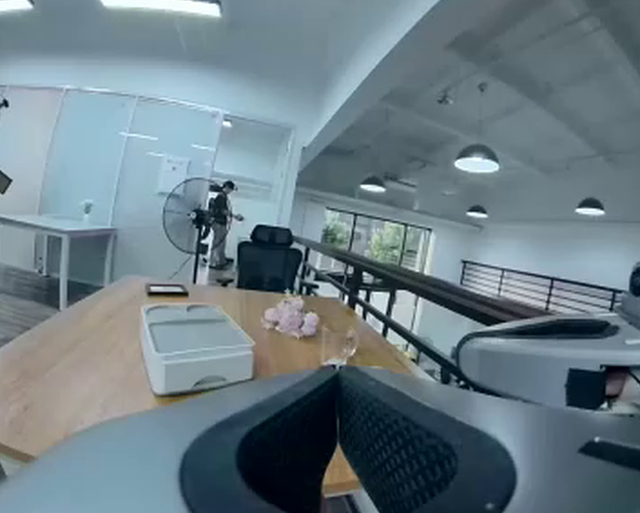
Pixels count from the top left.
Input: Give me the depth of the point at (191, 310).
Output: 0.656 meters.
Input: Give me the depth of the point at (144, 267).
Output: 3.231 meters.
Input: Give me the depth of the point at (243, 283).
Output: 2.155 meters.
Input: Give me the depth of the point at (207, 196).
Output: 3.331 meters.
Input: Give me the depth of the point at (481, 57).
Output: 2.459 meters.
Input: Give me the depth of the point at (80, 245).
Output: 2.861 meters.
